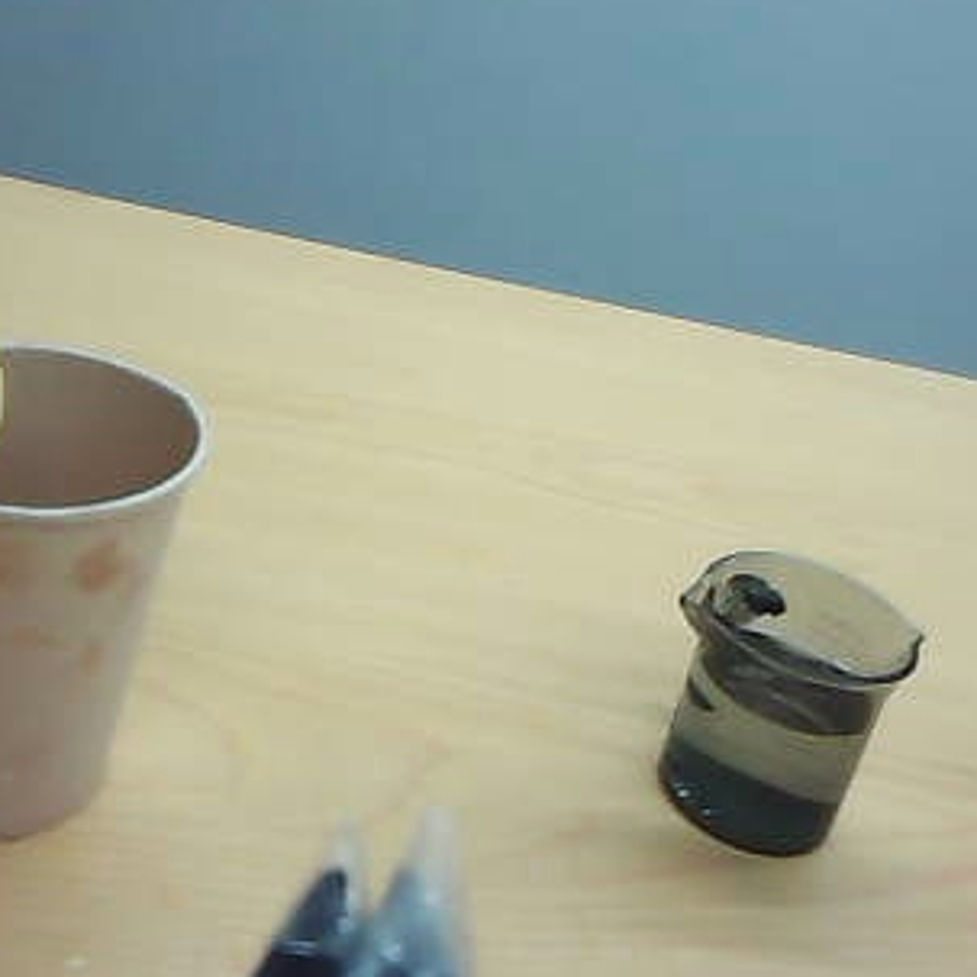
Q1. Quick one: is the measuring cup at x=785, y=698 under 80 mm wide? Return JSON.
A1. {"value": true}

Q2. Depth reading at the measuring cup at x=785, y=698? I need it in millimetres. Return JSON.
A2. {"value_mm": 370}

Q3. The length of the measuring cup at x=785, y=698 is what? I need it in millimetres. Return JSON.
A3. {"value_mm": 80}

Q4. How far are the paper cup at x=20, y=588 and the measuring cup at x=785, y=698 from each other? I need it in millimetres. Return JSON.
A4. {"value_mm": 188}

